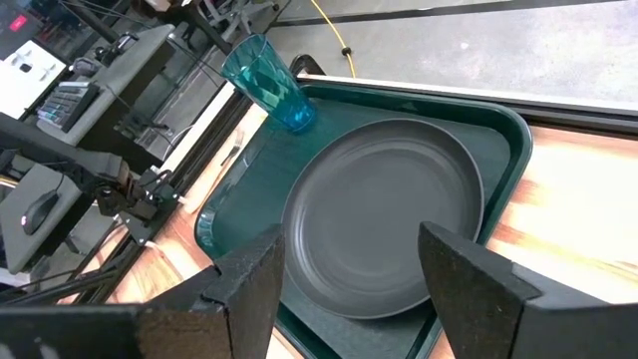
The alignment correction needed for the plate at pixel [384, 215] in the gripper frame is 6 centimetres to the right and 12 centimetres down.
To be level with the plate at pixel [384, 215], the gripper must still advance 26 centimetres.
